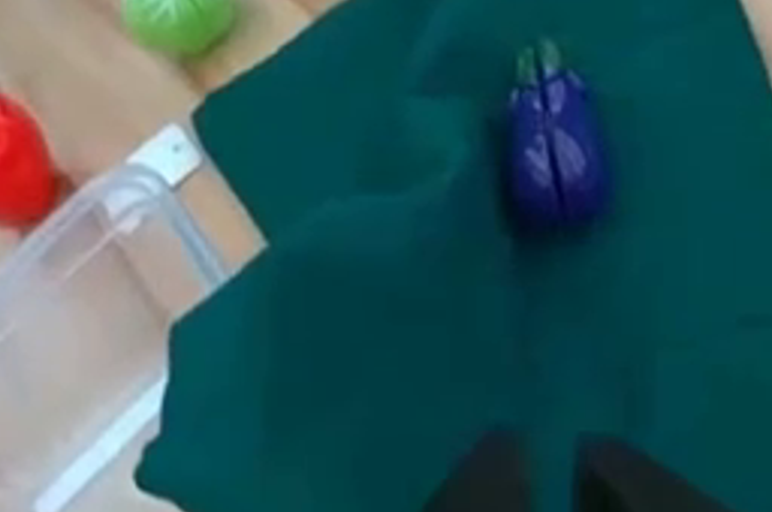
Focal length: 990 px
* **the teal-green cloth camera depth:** 29 cm
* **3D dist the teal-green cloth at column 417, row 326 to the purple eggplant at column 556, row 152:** 8 cm
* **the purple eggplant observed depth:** 32 cm
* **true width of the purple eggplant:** 3 cm
